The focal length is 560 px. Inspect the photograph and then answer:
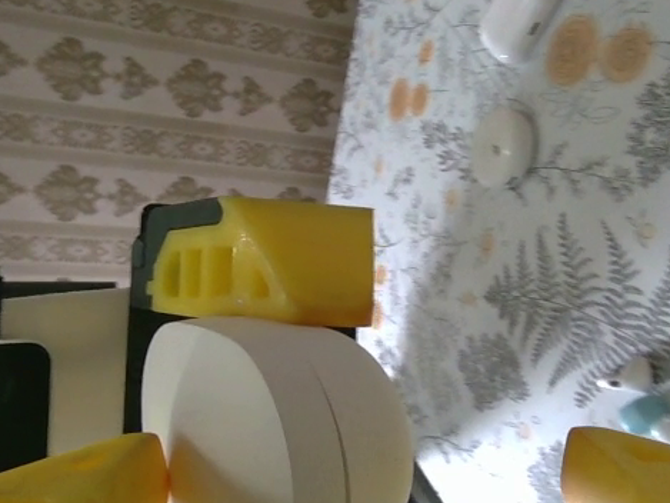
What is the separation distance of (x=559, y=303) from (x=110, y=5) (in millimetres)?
563

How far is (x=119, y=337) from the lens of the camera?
16.9 centimetres

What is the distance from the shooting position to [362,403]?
0.08 metres

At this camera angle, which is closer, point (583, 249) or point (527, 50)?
point (583, 249)

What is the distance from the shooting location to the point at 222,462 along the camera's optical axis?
0.276 ft

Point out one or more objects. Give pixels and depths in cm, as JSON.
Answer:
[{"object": "worktop", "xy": [612, 230], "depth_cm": 27.6}]

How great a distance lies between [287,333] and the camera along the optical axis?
0.284 ft

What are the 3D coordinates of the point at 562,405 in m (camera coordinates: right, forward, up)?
(0.126, 0.304, -0.085)

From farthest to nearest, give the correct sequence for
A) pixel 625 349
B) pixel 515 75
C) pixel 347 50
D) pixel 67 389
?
pixel 347 50
pixel 515 75
pixel 625 349
pixel 67 389

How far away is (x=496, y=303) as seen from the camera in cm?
36.3

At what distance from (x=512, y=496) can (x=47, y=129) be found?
0.60 m

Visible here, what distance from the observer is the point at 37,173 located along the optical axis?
645mm

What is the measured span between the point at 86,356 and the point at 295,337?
0.10 metres

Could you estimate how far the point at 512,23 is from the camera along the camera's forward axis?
329mm

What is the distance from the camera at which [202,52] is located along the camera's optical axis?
65.5 centimetres

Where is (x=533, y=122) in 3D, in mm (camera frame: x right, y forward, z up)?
(122, 335, 79)

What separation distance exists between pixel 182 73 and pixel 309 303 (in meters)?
0.62

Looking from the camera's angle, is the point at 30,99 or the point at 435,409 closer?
the point at 435,409
